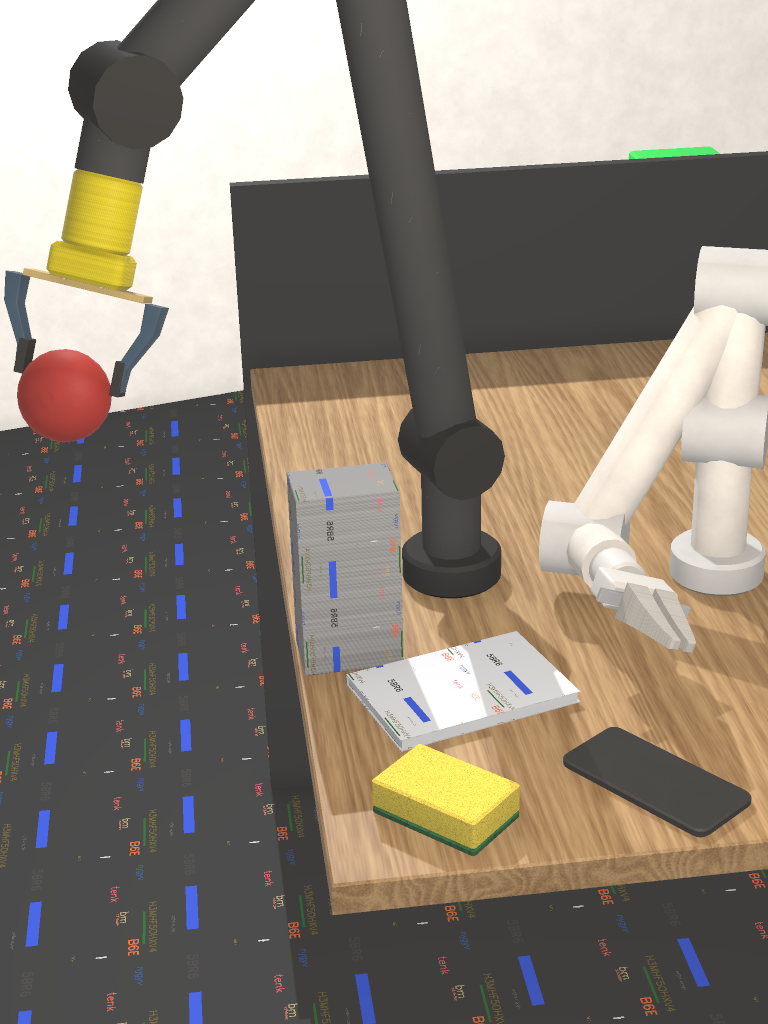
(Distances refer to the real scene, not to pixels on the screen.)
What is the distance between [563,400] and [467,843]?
946 millimetres

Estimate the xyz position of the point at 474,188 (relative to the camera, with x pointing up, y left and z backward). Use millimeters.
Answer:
(429, -120, -2162)

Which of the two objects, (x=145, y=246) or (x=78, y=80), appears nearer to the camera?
(x=78, y=80)

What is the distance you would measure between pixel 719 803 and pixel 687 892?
1.044 meters

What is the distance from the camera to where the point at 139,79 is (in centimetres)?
133.9

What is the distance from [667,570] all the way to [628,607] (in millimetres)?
247

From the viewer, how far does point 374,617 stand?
1493 millimetres

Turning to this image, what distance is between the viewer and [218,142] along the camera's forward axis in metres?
3.788

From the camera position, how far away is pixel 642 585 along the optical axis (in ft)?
4.819

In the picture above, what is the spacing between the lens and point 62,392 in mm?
1381

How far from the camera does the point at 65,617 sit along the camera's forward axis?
3.045m

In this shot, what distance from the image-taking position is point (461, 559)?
5.355 ft

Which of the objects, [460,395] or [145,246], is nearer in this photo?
[460,395]

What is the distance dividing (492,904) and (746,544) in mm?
842

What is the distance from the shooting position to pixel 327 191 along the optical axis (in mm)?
2138

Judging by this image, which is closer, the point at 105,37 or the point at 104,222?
the point at 104,222

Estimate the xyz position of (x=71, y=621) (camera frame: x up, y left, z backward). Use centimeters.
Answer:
(-20.4, 58.1, -303.1)
